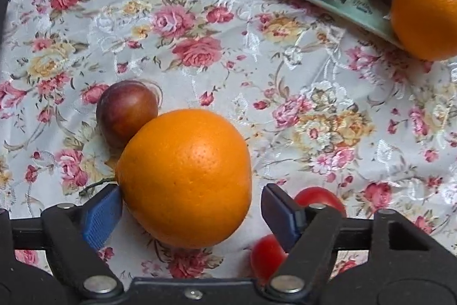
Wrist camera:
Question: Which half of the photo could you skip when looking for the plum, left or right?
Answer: Right.

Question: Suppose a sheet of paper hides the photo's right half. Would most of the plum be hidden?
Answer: No.

